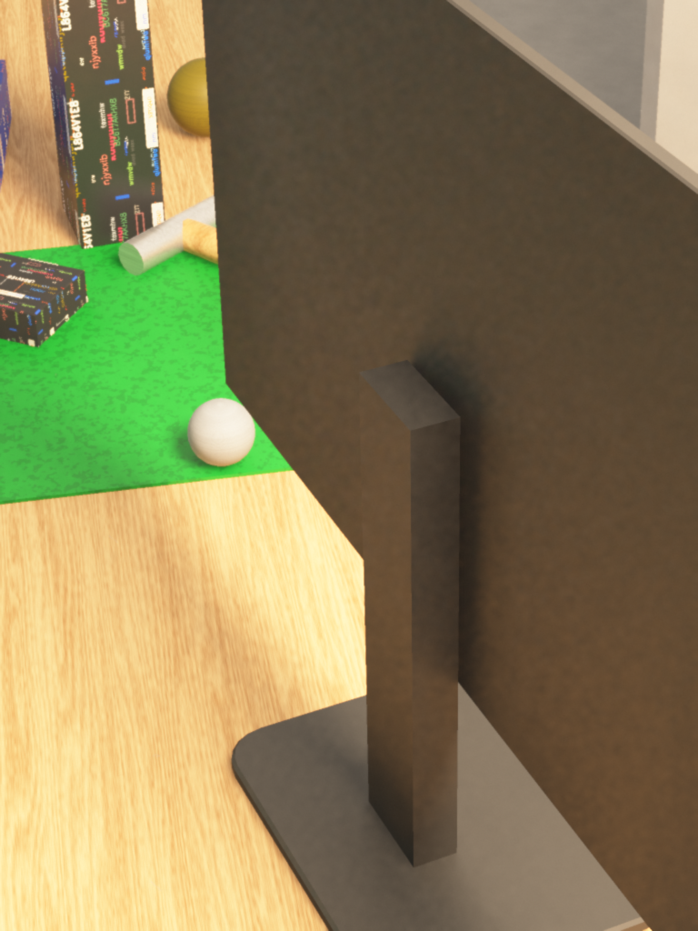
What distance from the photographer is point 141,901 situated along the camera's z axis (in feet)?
3.714

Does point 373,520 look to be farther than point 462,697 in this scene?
No

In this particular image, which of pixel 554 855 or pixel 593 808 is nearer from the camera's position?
pixel 593 808

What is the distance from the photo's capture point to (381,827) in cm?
115.9

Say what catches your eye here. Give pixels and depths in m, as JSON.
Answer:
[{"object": "ball", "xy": [221, 432], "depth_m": 1.426}]

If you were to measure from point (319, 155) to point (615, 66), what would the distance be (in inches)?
119.05

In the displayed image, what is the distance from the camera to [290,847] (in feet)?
3.766

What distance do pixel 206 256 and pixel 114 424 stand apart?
0.223m

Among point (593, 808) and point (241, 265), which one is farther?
point (241, 265)

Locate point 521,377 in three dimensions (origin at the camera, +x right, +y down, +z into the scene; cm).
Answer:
(7.2, -3.7, 92.2)

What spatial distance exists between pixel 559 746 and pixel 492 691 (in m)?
0.067

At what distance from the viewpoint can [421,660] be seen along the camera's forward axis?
3.474ft

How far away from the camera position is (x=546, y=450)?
917 mm

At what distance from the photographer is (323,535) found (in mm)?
1392

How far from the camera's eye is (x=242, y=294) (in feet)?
4.074

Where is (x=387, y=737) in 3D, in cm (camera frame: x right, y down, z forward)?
(2.0, 13.9, 111.9)

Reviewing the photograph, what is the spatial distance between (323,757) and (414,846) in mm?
99

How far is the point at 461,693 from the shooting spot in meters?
1.247
